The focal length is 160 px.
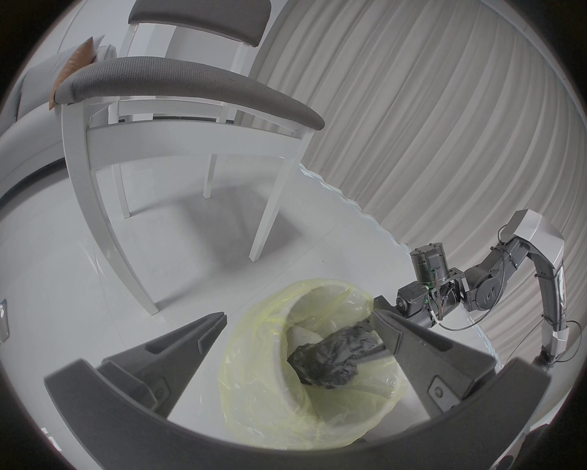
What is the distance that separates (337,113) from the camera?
1.08 metres

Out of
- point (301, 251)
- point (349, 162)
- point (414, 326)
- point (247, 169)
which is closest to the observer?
point (414, 326)

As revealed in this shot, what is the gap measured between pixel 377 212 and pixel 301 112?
1190mm

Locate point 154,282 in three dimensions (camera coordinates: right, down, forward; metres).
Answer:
(-0.370, 0.125, 0.328)

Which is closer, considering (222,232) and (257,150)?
(257,150)

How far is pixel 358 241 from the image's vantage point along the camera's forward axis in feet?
2.93

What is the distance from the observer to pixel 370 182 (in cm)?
114.9

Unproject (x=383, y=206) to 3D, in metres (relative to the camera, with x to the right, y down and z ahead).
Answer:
(0.715, -0.227, 1.142)

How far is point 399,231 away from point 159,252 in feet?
4.78

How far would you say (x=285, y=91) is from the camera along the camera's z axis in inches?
48.07

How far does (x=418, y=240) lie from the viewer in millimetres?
1048

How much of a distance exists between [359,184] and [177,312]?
1359mm

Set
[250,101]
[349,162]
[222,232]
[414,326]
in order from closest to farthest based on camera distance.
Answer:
[414,326]
[250,101]
[222,232]
[349,162]

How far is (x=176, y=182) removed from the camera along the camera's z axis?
623 mm

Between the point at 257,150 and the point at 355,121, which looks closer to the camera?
the point at 257,150

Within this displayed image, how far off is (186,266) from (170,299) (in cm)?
10.5

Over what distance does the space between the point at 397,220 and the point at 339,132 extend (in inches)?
33.87

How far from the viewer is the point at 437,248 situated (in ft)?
0.68

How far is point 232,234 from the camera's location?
55.8cm

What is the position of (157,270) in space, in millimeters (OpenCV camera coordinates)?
(-378, 97, 353)

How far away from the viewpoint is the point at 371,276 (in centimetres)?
71.4

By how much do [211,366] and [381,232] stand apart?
51.38 inches

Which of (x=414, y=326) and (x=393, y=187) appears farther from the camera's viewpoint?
(x=393, y=187)
